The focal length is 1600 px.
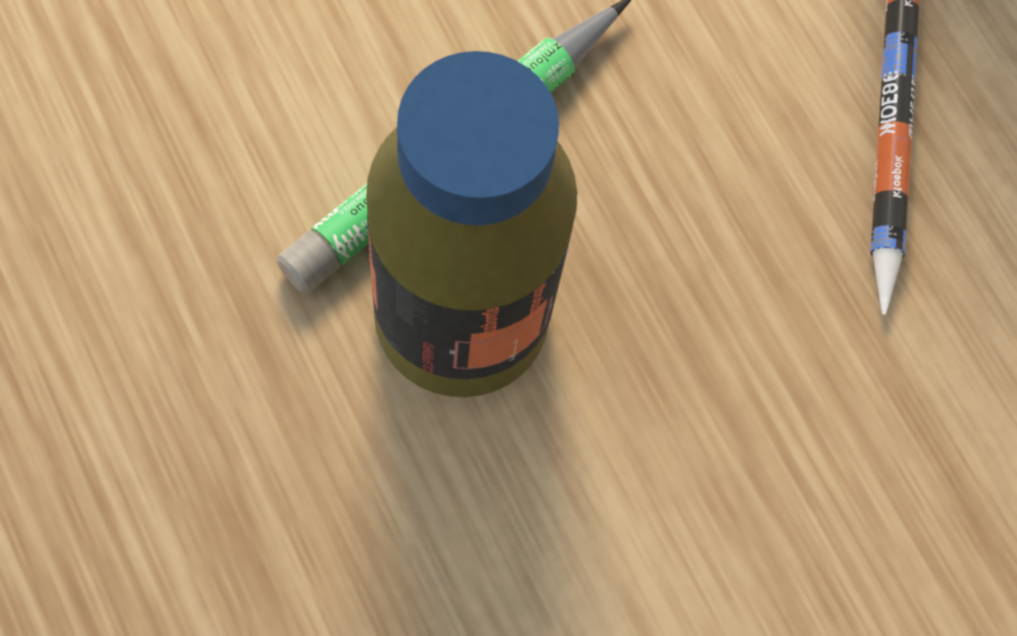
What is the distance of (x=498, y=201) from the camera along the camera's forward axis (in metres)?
0.293

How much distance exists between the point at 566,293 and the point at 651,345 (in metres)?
0.025

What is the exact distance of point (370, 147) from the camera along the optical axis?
40.7cm

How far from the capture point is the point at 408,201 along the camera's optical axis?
1.008ft

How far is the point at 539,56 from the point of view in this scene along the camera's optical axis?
0.405 meters

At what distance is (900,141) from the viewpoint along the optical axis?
0.406m

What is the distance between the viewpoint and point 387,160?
12.40 inches

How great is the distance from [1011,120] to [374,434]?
0.187 meters

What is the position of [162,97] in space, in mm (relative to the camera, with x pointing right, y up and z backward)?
(-88, 56, -408)

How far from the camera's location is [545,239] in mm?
316

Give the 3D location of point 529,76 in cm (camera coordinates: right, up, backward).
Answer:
(0.4, 4.5, -29.8)

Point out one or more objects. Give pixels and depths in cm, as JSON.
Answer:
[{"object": "bottle", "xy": [469, 224], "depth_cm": 30.2}]

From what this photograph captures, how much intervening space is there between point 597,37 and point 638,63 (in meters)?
0.014

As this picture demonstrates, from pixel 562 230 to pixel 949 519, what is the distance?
13.1cm

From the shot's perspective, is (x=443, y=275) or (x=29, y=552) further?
(x=29, y=552)

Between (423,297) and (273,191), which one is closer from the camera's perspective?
(423,297)

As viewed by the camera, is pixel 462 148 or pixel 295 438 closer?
pixel 462 148

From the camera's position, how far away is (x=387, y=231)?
1.039 ft
